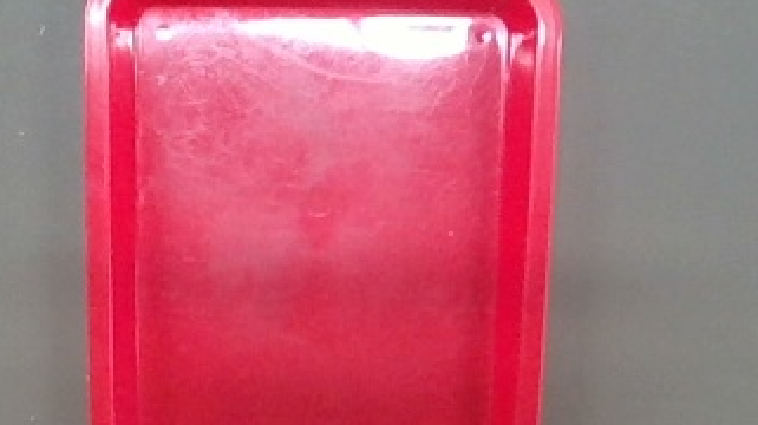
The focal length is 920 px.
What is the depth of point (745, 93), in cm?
53.6
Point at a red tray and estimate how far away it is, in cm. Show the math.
Pixel: (322, 135)
Edges: (91, 241), (549, 250)
Apparent size = √((549 − 91)² + (250 − 241)²) = 458 px
Actual size ≈ 26.1 cm
Depth = focal length × actual size / apparent size = 920 × 26.1 / 458 = 52.4 cm
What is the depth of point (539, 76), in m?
0.508
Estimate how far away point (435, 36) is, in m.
0.531
